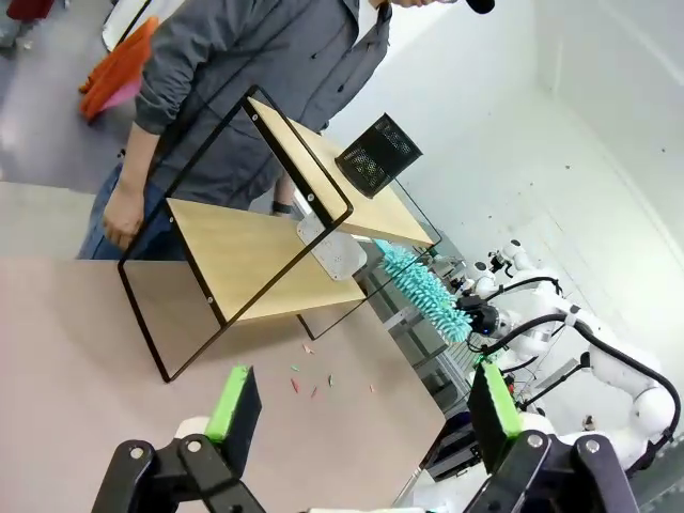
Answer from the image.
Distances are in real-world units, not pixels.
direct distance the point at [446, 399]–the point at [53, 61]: 375.1 cm.
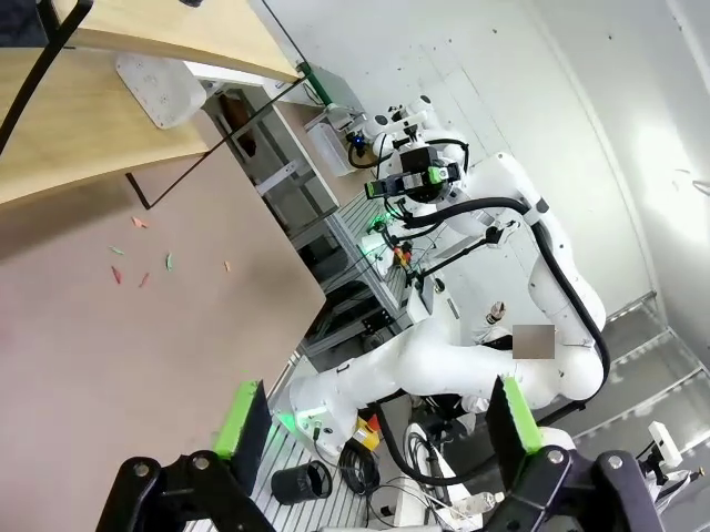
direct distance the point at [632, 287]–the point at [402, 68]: 298.8 cm.
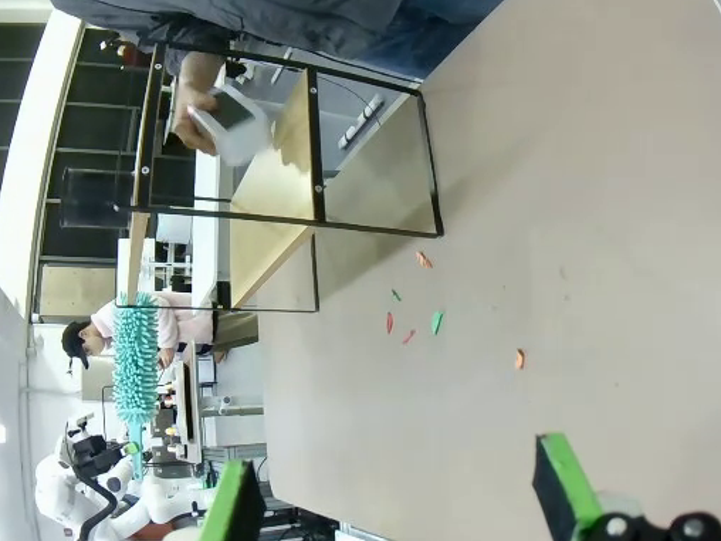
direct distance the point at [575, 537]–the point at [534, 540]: 40.5 cm.
